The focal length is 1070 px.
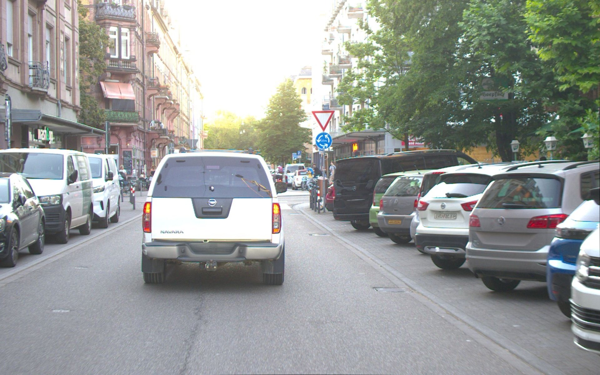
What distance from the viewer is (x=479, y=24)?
35.2 meters

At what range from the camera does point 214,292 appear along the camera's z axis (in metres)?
13.6

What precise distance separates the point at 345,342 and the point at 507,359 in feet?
4.97

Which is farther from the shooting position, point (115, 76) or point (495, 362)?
point (115, 76)

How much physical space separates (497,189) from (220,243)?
345 centimetres

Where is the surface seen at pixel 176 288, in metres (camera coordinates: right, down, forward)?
(-1.57, 1.35, 13.87)

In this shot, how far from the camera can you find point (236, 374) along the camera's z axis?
8.09 metres

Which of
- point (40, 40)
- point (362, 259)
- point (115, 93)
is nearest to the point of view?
point (362, 259)

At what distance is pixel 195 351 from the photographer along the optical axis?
9185 mm

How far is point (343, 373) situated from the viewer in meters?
8.23

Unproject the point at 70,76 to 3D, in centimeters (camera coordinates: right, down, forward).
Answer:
(-931, -433, 4370)

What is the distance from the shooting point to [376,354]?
9214 mm

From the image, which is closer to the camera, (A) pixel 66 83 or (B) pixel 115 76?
(A) pixel 66 83

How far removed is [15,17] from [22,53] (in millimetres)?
2761

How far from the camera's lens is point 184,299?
12856 mm

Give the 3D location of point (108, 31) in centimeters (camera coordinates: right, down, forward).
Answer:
(-1147, -913, 6467)

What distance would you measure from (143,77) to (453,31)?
129 feet

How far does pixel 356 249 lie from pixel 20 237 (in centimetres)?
732

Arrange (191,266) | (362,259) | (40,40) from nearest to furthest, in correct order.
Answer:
(191,266)
(362,259)
(40,40)

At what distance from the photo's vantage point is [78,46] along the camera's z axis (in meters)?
47.0

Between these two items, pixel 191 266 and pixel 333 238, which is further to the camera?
pixel 333 238

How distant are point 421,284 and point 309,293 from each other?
76.9 inches

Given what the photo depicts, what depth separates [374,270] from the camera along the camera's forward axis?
16890mm
